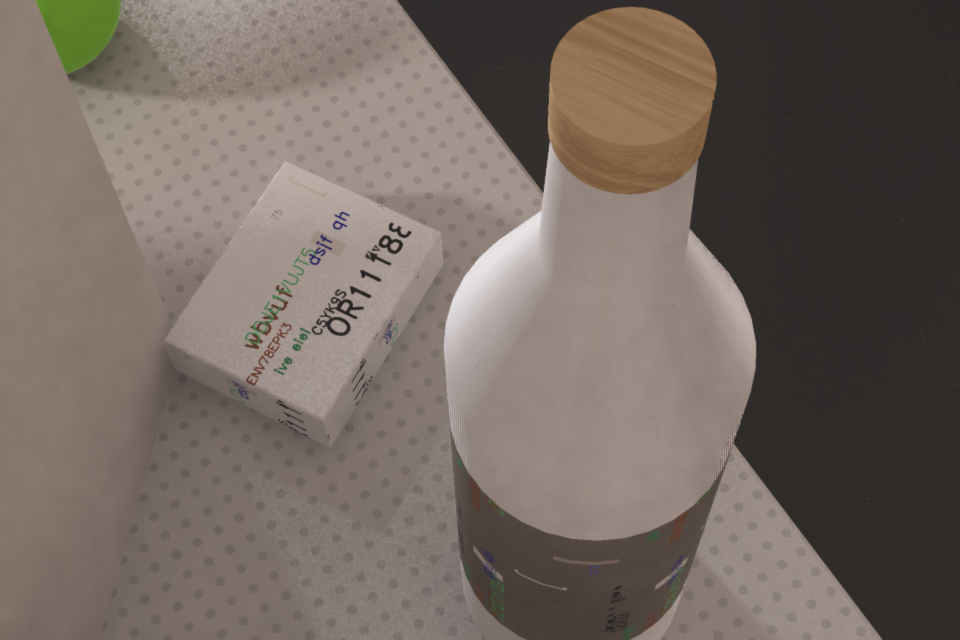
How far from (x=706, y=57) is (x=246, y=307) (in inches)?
12.40

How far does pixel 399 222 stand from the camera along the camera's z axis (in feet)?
1.959

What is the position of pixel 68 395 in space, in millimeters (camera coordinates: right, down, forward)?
(-123, 23, 488)

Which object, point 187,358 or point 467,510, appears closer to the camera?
point 467,510

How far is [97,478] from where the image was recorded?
0.528 meters

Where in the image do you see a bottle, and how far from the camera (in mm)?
(598, 354), 354 mm

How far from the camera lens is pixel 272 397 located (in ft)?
1.869

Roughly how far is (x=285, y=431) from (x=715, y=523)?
157 mm

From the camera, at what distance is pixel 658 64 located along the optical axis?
0.296 m

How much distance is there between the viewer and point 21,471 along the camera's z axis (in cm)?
45.8

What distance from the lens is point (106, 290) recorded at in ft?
1.668

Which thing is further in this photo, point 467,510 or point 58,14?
point 58,14

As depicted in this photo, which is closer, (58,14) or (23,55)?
(23,55)

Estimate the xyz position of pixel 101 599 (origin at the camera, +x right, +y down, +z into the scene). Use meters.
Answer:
(-0.128, 0.094, 0.553)

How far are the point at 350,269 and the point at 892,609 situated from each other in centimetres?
86.0

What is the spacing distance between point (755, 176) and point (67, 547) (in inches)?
42.45

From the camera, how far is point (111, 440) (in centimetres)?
53.7

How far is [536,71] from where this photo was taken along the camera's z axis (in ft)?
5.088
